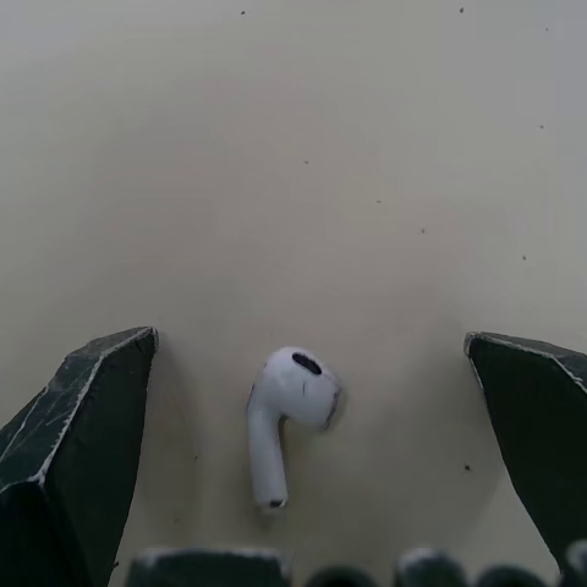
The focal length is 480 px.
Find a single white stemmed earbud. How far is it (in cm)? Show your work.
Position in the image: (290, 410)
Endpoints: (250, 477), (316, 360)
Span in pixels = √((316 - 250)² + (477 - 360)²) = 134 px
Physical span ≈ 2.6 cm
Distance = focal length × physical span / span in pixels = 480 × 2.6 / 134 = 9.3 cm
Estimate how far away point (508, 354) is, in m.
0.09
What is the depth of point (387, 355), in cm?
10.3
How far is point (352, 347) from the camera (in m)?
0.10
